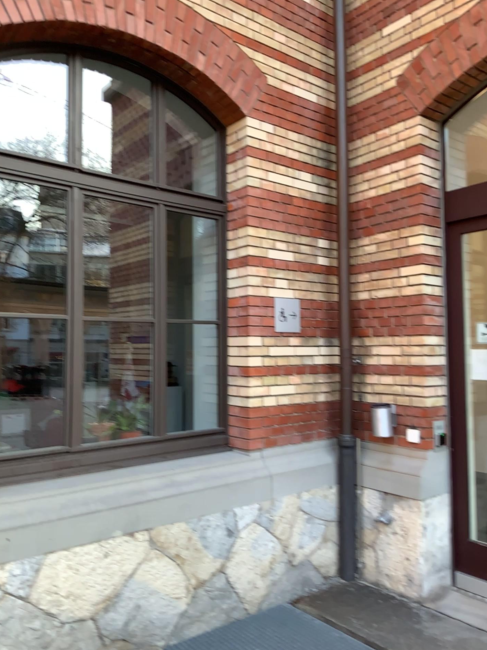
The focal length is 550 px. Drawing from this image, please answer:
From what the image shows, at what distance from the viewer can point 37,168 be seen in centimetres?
319

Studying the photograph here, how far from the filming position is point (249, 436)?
3792 millimetres

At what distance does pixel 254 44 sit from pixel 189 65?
0.66 metres

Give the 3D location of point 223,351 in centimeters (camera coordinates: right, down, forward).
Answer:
(-14, 19, 390)

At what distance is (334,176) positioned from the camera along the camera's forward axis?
4318 mm

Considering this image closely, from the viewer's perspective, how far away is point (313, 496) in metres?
4.01

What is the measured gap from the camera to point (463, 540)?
383cm

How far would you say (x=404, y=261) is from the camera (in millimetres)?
3904

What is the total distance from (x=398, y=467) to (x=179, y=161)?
279cm

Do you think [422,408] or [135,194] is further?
[422,408]

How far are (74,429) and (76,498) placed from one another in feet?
1.51

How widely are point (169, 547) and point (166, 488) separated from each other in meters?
0.34

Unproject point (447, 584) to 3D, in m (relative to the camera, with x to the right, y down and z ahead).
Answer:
(1.39, 1.76, 3.74)

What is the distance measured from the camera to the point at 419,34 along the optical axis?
382 cm

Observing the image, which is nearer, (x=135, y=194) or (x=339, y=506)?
(x=135, y=194)

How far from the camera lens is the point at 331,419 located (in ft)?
14.0

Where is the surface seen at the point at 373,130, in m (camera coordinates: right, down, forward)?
(0.98, -1.48, 4.10)

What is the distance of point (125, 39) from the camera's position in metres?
3.26

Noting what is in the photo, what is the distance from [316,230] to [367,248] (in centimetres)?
43

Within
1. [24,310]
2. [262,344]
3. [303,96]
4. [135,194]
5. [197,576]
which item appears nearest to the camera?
[24,310]

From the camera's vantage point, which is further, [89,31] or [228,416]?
[228,416]

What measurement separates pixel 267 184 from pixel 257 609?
9.52 ft

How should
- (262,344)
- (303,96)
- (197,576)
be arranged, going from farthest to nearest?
(303,96), (262,344), (197,576)
